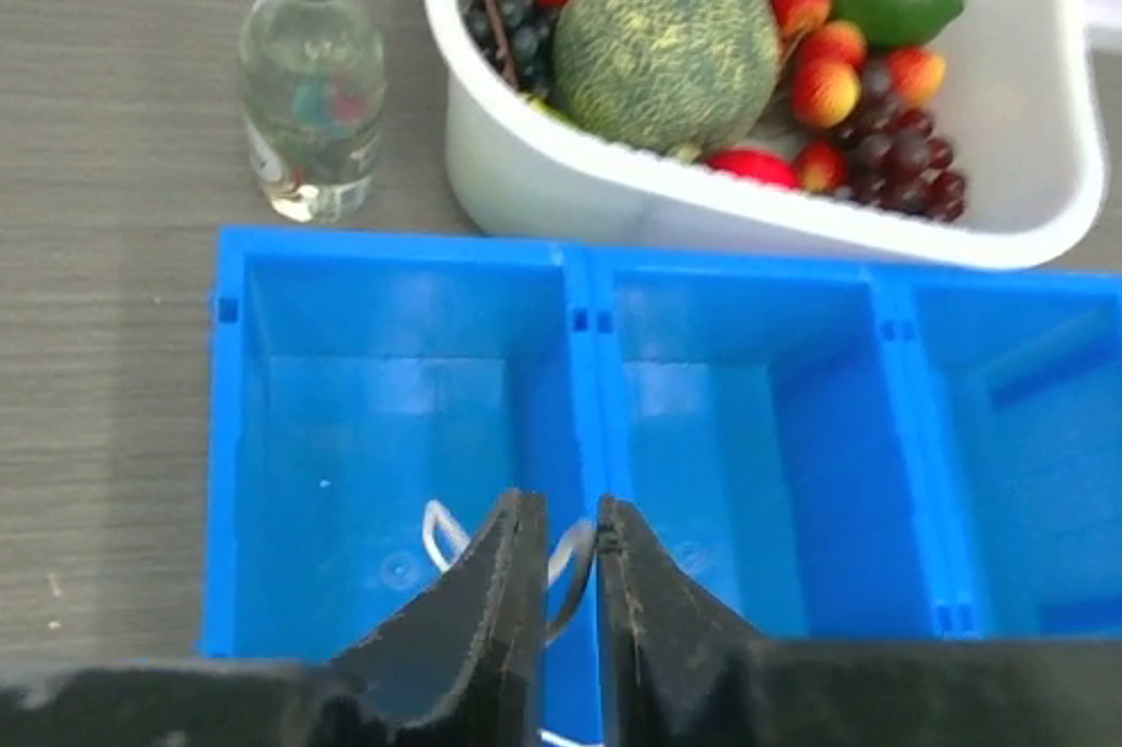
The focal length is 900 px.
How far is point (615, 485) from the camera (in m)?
0.361
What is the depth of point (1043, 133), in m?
0.480
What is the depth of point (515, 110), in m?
0.363
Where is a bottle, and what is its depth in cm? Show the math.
Location: (309, 83)
Endpoints: (243, 77), (384, 64)
Span in pixels = √((384 − 243)² + (77 − 64)²) = 142 px
True span ≈ 6.1 cm
Distance from the camera = focal length × true span ÷ span in pixels = 900 × 6.1 ÷ 142 = 38.7 cm
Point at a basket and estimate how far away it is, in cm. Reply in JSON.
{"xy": [1045, 197], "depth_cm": 45.8}
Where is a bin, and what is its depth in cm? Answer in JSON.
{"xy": [588, 263], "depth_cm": 39.0}
